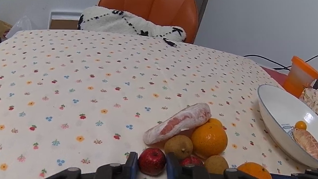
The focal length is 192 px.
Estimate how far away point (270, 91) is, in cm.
32.1
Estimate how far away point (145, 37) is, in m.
0.467
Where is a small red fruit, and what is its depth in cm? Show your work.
Pixel: (151, 161)
Opposite edges: (151, 147), (151, 176)
Apparent size = 176 − 147 = 29 px
Actual size ≈ 2.5 cm
Distance = focal length × actual size ÷ apparent size = 192 × 2.5 ÷ 29 = 16.6 cm
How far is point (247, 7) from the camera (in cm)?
112.3
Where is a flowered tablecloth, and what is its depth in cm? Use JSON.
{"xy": [52, 94], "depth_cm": 21.4}
